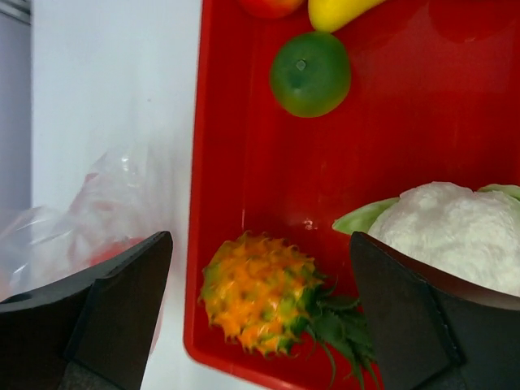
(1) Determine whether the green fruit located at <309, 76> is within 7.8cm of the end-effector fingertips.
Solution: No.
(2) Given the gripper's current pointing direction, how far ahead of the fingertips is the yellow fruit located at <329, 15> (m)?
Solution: 0.218m.
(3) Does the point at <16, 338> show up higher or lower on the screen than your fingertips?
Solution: Lower.
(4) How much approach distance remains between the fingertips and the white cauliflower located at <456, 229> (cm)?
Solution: 3.8cm.
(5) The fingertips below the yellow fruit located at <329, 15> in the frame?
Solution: Yes.
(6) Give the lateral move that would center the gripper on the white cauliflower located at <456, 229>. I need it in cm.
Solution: Right 13.0cm.
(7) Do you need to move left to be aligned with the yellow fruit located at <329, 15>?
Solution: No.
